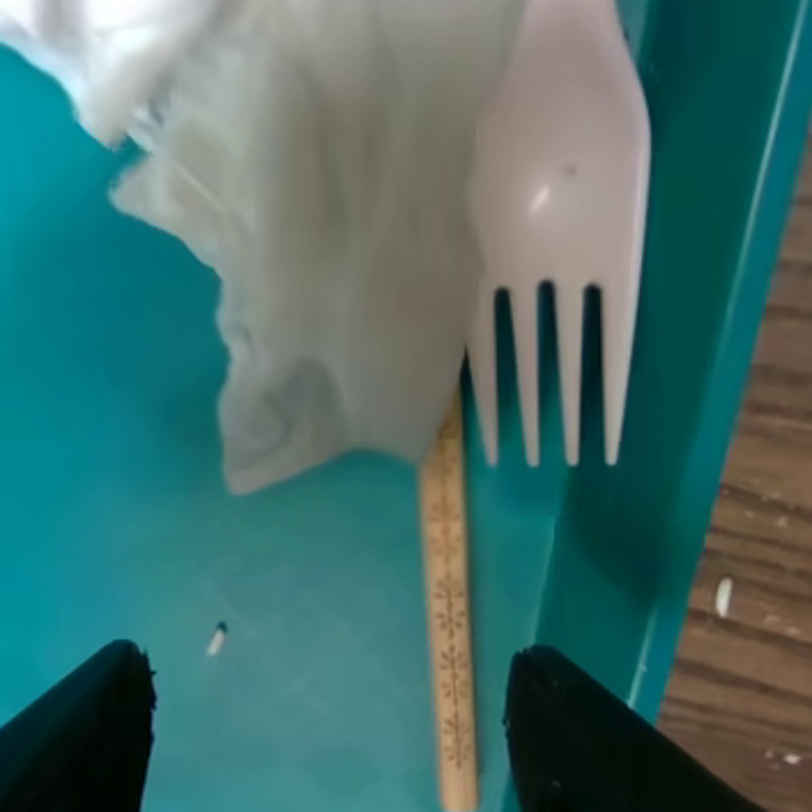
Q: teleop check: sideways distance from claw to the wooden stick at (449, 601)?
A: Right: 2.0 cm.
Q: What's the remaining forward stroke to the wooden stick at (449, 601)?
A: 2.7 cm.
